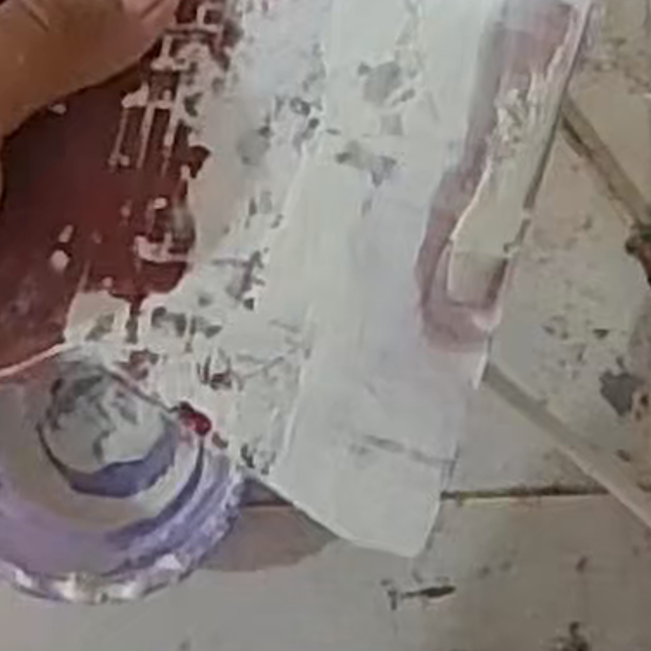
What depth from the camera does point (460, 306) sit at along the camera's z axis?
29.9 cm

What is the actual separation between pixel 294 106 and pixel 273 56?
1.2 centimetres

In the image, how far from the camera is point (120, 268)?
0.945 feet

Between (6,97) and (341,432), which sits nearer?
(6,97)

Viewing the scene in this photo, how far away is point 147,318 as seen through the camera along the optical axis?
29.1 centimetres

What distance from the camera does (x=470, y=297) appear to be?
29.9cm

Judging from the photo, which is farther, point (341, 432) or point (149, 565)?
point (149, 565)

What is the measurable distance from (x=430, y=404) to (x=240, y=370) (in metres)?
0.046

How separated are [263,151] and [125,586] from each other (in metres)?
0.275

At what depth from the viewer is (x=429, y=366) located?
0.992 ft

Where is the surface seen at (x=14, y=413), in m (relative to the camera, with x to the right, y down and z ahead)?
(-0.133, 0.037, 0.560)

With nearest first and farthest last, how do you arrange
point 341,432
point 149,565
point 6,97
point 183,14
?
point 6,97 < point 183,14 < point 341,432 < point 149,565

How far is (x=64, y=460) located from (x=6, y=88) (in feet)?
1.123

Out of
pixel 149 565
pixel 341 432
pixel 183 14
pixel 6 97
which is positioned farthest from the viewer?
pixel 149 565

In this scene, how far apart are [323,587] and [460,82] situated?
328 mm

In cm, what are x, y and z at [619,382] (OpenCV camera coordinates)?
(13.3, 2.6, 57.8)

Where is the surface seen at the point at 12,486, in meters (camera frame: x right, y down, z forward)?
(-0.133, 0.068, 0.558)

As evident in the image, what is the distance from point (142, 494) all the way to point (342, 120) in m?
0.316

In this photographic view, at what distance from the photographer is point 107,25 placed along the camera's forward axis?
26.1cm

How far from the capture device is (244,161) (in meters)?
0.285

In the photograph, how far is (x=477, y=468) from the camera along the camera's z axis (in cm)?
57.2

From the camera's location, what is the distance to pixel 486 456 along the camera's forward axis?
1.876 feet

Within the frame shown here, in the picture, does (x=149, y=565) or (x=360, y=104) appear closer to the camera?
(x=360, y=104)
